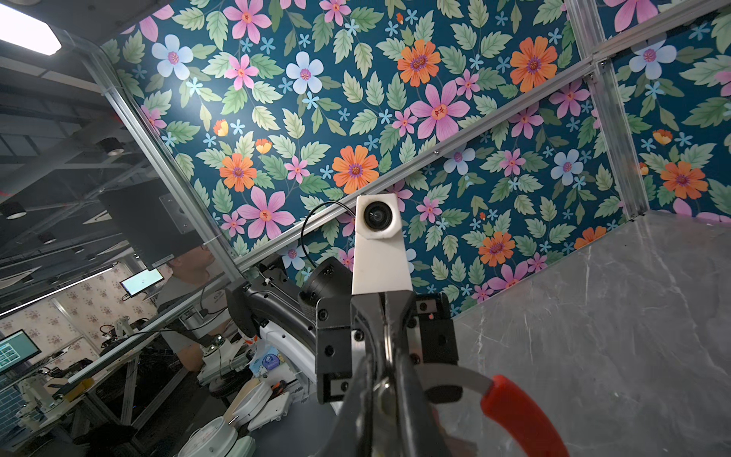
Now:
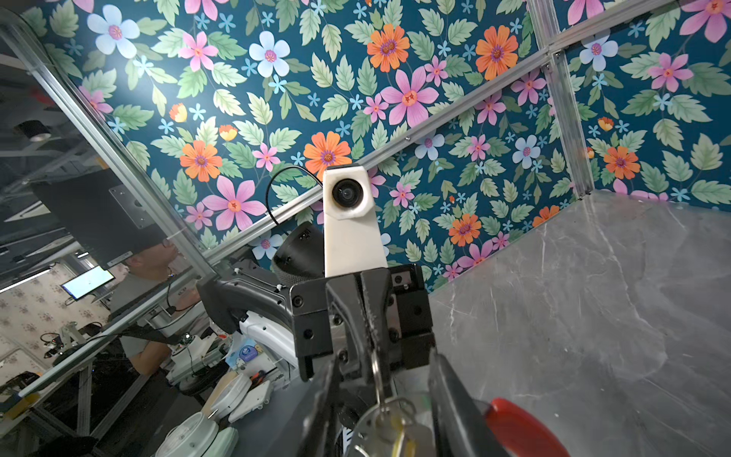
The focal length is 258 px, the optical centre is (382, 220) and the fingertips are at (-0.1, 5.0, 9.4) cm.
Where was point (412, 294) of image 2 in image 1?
[437, 322]
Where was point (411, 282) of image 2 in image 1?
[436, 311]
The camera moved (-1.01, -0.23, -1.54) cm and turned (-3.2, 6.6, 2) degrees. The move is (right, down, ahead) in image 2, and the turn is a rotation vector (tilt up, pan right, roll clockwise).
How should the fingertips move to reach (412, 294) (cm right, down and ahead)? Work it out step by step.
Same point in image 1: (437, 322)
Lens distortion: small
Corrected for the turn = (437, 322) rotated by (3.2, -6.6, -2) degrees = (409, 303)
Shift in y = 303 - 294 = 9 px, too small to triangulate
Depth by eye ≈ 19.7 cm
Right of the camera ≈ 2.3 cm
Down from the camera ≈ 5.4 cm
From the fingertips = (right, down, depth) - fingertips = (2.3, 5.4, 19.7) - (-0.1, 5.0, 9.4) = (2.4, 0.4, 10.3) cm
Between the fingers? no
